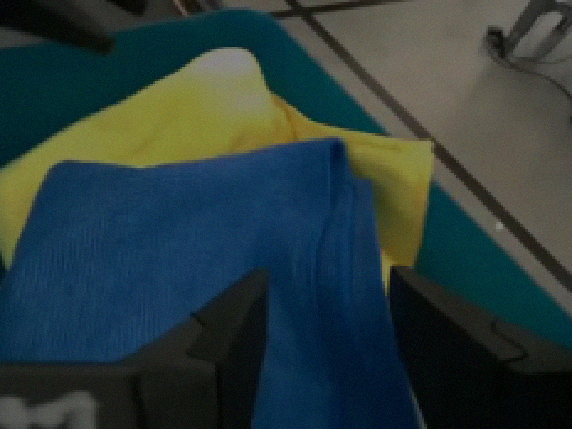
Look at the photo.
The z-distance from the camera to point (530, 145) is 176.0 cm.
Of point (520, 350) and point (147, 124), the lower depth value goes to point (520, 350).
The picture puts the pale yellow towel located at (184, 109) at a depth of 18.7 cm.
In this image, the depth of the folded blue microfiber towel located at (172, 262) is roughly 14.1 cm.
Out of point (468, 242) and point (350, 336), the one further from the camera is point (468, 242).
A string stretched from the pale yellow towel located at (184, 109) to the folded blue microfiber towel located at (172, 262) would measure 8.3 cm.
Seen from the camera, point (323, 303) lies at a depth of 13.6 cm.
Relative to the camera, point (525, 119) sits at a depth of 186.4 cm.
